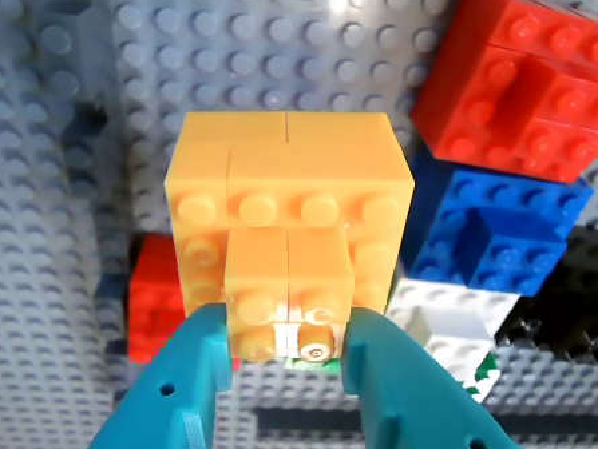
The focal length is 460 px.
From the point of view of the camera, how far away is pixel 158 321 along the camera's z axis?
0.365 ft

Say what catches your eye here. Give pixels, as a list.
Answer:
- orange brick [296,283]

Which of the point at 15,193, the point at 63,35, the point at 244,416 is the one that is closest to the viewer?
the point at 63,35

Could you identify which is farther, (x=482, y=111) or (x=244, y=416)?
(x=244, y=416)

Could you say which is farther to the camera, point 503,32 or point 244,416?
point 244,416

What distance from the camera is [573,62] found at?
82 millimetres

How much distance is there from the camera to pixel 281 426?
17.2 cm

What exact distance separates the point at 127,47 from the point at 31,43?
0.020 metres

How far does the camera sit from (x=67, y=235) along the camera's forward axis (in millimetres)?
120

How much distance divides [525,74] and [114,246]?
93mm

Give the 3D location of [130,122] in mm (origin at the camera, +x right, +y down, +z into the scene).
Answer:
(-38, -23, 100)

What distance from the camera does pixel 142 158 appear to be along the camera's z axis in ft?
0.354

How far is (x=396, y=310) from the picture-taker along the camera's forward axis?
119 millimetres

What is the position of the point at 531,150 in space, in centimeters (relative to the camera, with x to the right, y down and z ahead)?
(3.9, -1.3, 8.2)

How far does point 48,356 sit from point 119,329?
0.054m

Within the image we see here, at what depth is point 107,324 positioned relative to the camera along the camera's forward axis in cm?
11.7

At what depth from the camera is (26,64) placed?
0.303 ft

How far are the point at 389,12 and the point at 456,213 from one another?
4.3 centimetres
